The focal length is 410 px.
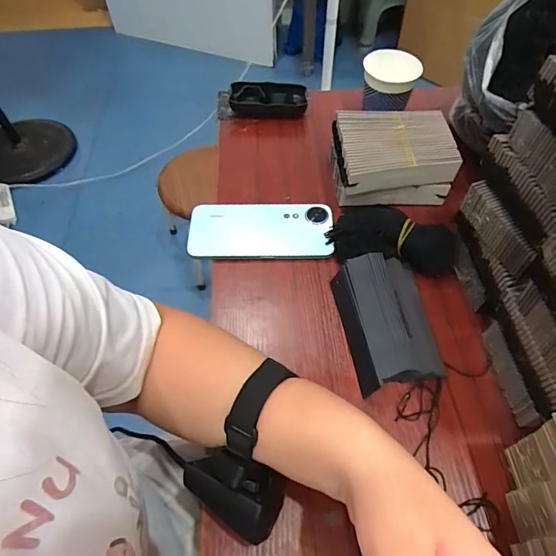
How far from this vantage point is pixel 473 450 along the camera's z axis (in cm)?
34.9

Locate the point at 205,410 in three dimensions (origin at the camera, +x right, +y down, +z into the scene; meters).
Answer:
(-0.052, 0.096, 0.303)

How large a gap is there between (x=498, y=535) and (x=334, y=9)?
150.6 centimetres

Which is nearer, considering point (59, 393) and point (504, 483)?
point (59, 393)

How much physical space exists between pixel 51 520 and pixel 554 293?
1.101ft

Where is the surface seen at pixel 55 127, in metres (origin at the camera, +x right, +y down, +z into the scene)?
(-0.908, -0.618, 1.701)

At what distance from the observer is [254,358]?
310 mm

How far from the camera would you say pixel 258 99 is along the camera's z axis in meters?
0.570

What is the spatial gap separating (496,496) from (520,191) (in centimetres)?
24.8

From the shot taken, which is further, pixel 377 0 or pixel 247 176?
pixel 377 0

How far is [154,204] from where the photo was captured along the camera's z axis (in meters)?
1.460

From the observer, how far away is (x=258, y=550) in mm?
308

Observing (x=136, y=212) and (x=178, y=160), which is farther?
(x=136, y=212)

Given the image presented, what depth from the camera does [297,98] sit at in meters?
0.585

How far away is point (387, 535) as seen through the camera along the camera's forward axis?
0.202 m

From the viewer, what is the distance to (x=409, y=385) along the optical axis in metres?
0.374

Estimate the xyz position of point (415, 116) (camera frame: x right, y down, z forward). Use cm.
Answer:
(16.4, -19.3, 48.2)

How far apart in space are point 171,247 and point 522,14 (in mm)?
1186

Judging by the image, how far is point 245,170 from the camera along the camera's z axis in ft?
2.012

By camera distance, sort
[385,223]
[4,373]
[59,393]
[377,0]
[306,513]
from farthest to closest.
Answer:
[377,0]
[385,223]
[306,513]
[59,393]
[4,373]

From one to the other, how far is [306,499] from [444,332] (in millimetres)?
200

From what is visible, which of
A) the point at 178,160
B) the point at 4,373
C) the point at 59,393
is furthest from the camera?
the point at 178,160

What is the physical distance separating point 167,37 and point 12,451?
8.450 ft
